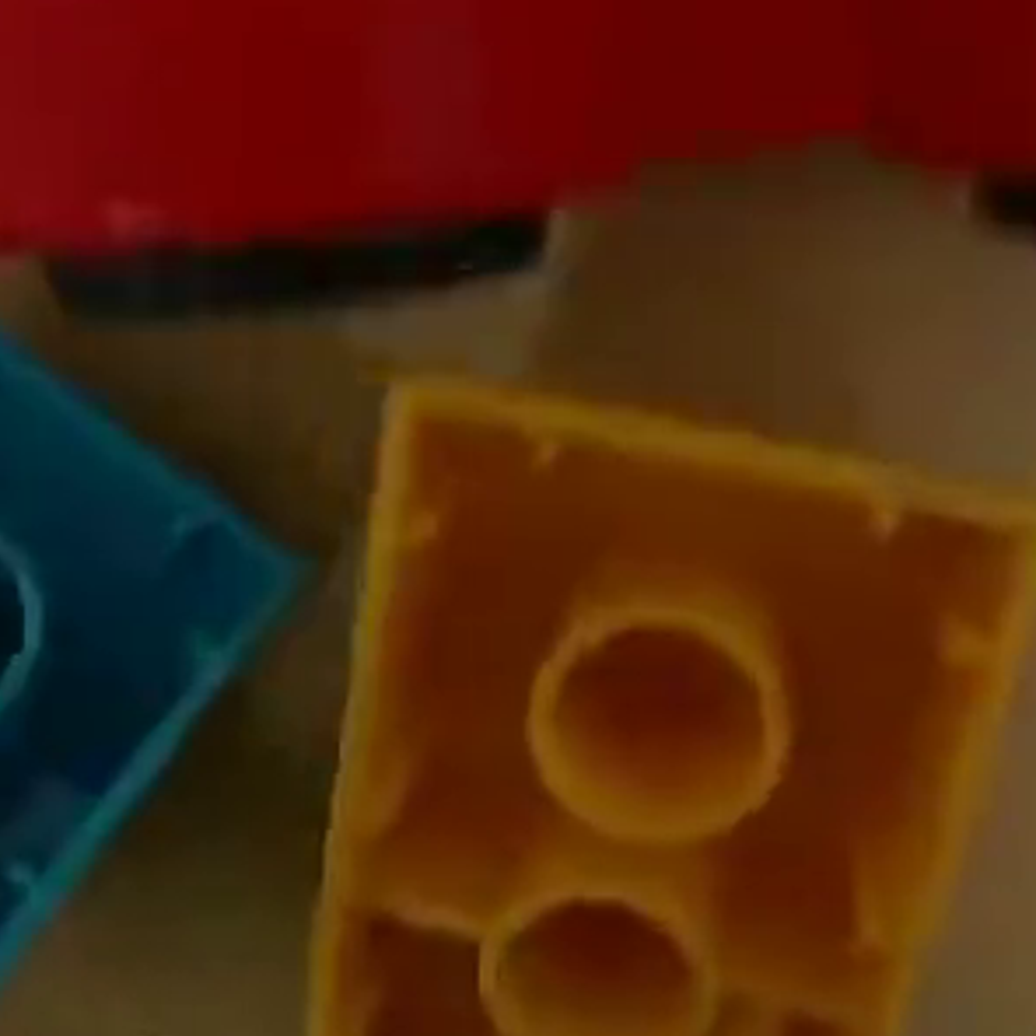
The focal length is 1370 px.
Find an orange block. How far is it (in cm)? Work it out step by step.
Position in the image: (596, 978)
Edges: (331, 861), (913, 985)
Span in the image = √((913 - 331)² + (985 - 861)²) = 595 px
Real span ≈ 3.2 cm
Depth = focal length × real span / span in the image = 1370 × 3.2 / 595 = 7.4 cm
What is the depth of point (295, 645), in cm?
9.7
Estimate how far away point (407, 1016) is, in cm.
8.3
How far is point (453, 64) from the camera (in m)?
0.05
